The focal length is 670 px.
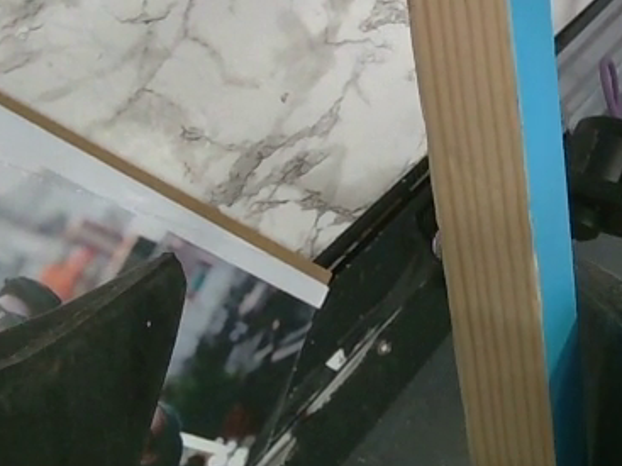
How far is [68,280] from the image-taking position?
37.6 cm

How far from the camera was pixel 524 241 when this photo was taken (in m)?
0.097

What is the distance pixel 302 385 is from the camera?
48.1 centimetres

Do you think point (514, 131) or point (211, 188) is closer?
point (514, 131)

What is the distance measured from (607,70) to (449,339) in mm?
325

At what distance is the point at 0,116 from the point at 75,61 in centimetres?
4.7

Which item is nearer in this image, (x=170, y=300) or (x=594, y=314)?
(x=594, y=314)

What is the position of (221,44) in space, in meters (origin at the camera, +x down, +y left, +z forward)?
(-0.115, 0.054, 0.408)

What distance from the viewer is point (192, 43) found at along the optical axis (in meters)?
0.397

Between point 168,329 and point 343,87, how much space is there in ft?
1.128

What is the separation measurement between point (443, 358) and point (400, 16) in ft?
0.927

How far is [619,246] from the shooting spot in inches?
27.29

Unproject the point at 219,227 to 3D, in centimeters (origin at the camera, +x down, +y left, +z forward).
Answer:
(-0.4, 5.5, 42.0)

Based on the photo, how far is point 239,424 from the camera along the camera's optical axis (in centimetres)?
45.0

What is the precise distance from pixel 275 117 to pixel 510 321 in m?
0.349

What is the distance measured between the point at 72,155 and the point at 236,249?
11.4 cm

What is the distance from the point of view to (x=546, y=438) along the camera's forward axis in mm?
107

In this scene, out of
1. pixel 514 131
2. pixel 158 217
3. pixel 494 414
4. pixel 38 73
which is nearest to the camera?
pixel 514 131

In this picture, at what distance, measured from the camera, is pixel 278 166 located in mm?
444

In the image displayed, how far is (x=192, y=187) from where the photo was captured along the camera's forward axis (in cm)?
41.2

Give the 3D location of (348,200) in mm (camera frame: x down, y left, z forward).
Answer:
(-24, -28, 482)

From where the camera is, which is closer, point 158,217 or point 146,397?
point 146,397

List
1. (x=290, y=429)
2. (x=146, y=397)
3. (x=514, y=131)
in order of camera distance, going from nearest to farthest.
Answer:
(x=514, y=131)
(x=146, y=397)
(x=290, y=429)
